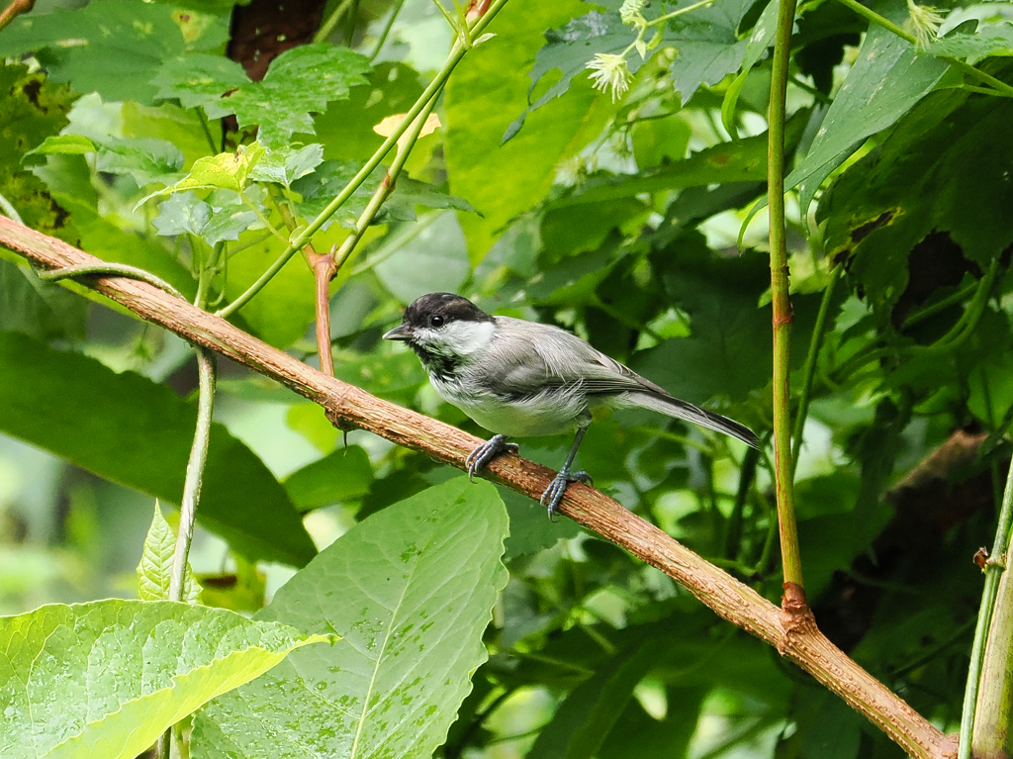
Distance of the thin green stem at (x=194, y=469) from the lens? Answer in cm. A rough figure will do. 37
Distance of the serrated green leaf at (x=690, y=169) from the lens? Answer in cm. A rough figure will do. 42
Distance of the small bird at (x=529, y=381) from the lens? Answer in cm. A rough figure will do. 46
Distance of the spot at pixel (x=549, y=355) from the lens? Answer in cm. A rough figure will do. 46
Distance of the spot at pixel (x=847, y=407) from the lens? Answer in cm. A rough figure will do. 55
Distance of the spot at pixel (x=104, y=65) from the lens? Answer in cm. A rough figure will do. 43
